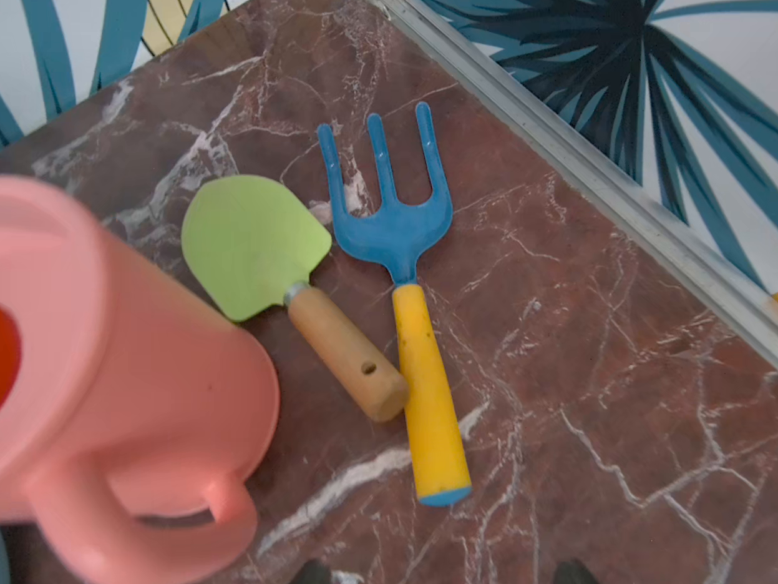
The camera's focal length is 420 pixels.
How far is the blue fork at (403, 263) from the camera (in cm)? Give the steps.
Physical size: about 21.2 cm
Edge pixels: (370, 115), (456, 501)
Size in pixels = sqrt((456 - 370)^2 + (501 - 115)^2) = 395 px
Distance from the camera = focal length * physical size / size in pixels = 420 * 21.2 / 395 = 22.5 cm
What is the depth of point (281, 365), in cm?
23.4
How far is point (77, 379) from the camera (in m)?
0.110
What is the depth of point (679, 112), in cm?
25.3
